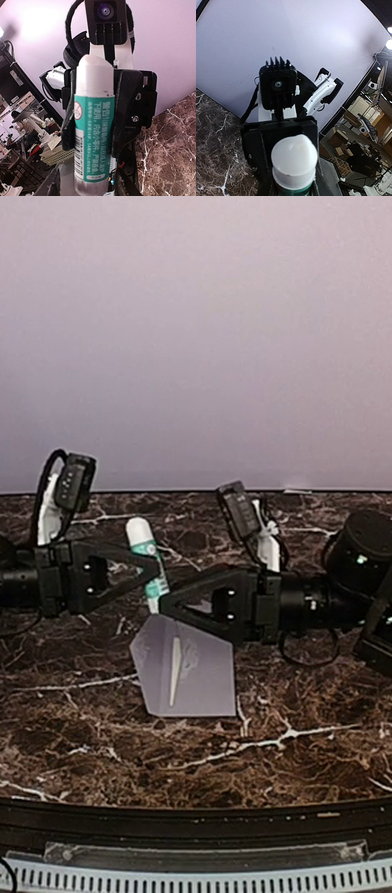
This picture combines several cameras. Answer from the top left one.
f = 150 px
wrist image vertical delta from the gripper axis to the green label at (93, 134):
1.5 inches up
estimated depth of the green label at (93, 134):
3.0 inches
